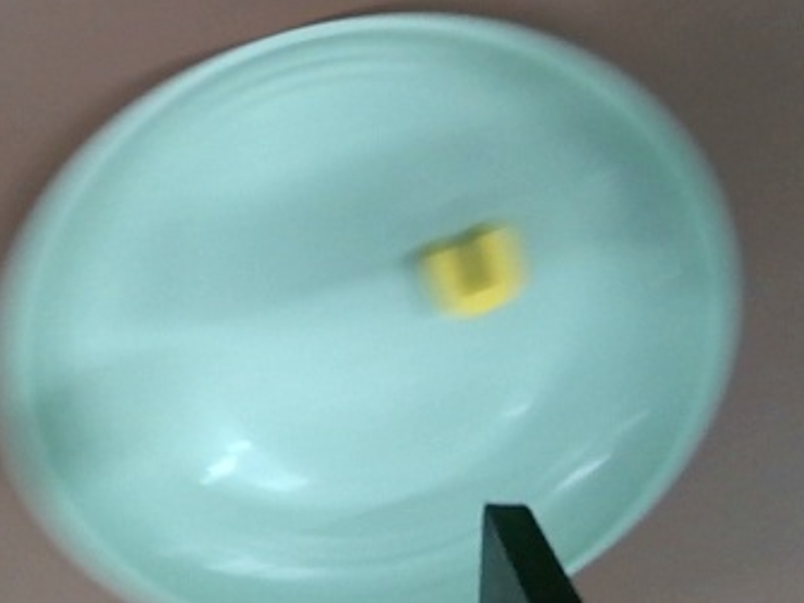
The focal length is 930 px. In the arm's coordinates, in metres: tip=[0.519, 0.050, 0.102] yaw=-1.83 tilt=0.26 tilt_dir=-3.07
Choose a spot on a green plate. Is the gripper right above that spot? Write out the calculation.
Green plate: at (205, 327)
Going straight down, the gripper lands at: (207, 277)
Error right in the image ≈ -0.001 m
Error up in the image ≈ -0.016 m
Image right, in the arm's axes = (cos(yaw), sin(yaw)) = (cos(-1.83), sin(-1.83)) = (-0.256, -0.967)
Image up, in the arm's axes = (-sin(yaw), cos(yaw)) = (0.967, -0.256)
Move = error right * image right + error up * image up = -0.001 * (-0.256, -0.967) + (-0.016) * (0.967, -0.256) = (-0.015, 0.005) m
New position = tip + move = (0.519, 0.050) + (-0.015, 0.005) = (0.504, 0.055) m
Distance to move = sqrt((-0.015)^2 + 0.005^2) = 0.016 m
Lined up (within 0.02 m)? 0.016 < 0.02, so yes
